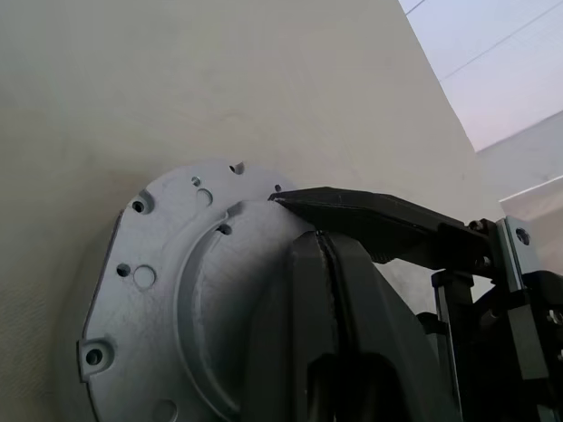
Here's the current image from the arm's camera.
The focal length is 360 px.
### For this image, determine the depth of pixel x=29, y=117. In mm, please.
Around 111 millimeters.

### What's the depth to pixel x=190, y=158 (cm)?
Around 14.8 centimeters.

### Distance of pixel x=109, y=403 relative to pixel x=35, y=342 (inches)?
Around 1.6 inches.

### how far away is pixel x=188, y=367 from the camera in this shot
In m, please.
Around 0.080 meters.

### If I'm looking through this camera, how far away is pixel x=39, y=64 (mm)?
Around 119 millimeters.

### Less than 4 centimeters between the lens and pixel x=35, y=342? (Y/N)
N.

